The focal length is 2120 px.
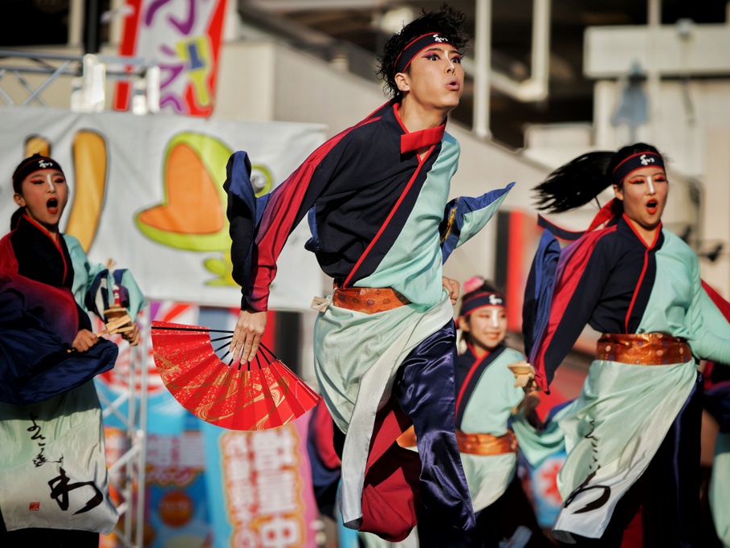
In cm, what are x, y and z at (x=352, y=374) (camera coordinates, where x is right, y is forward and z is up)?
(-5, 745, -35)

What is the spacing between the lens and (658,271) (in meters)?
9.04

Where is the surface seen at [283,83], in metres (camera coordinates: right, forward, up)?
(-0.66, 17.11, 1.54)

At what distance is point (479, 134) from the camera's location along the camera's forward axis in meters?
22.9

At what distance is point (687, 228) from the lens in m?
22.2

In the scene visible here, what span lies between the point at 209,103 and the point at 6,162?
4.87 m

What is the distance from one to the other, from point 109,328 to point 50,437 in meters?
0.60

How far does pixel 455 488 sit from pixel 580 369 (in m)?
11.1

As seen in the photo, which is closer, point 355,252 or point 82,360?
point 355,252

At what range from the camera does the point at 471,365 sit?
1172 cm

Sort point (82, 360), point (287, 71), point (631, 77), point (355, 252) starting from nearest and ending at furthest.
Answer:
point (355, 252), point (82, 360), point (287, 71), point (631, 77)

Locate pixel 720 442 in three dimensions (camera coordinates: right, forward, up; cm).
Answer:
(193, 1146, -91)

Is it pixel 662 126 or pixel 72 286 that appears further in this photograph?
pixel 662 126

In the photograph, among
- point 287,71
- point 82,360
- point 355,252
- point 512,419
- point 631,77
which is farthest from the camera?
point 631,77

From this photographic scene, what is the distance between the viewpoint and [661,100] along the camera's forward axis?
91.4 ft

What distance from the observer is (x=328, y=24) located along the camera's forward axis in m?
29.7

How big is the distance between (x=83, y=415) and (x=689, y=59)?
63.4 feet

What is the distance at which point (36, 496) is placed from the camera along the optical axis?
9049mm

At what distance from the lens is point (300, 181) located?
7174 millimetres

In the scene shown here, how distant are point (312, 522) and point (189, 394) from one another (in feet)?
20.7

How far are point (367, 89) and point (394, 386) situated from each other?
37.9 ft

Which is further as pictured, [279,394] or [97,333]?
[97,333]

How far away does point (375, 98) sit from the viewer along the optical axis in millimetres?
19062
